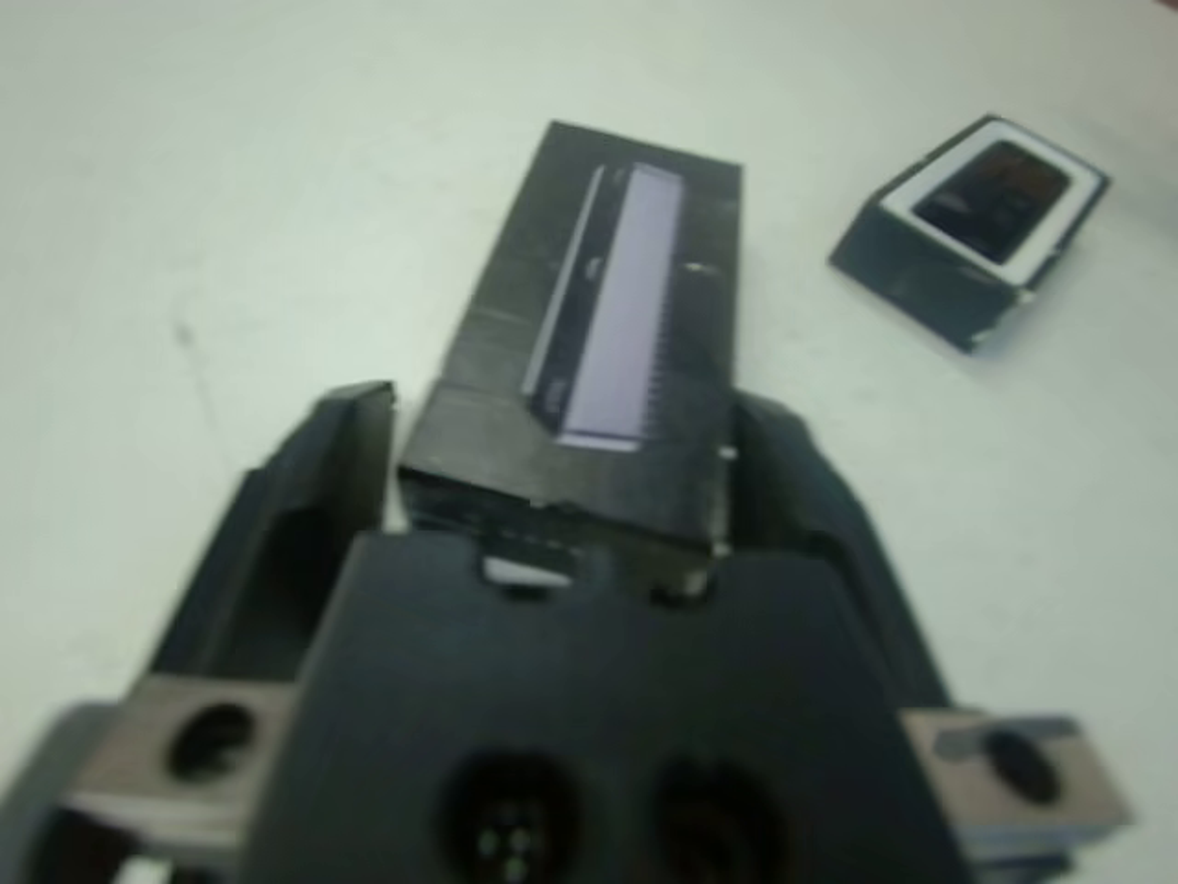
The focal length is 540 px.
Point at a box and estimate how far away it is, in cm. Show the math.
Position in the image: (959, 240)
Edge pixels: (902, 175), (1048, 272)
Apparent size = √((1048 - 902)² + (272 - 175)²) = 175 px
Physical size ≈ 4.9 cm
Distance from the camera = focal length · physical size / apparent size = 540 · 4.9 / 175 = 15.1 cm
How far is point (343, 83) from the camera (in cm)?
19.3
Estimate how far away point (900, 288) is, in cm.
16.0
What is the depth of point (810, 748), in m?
0.043
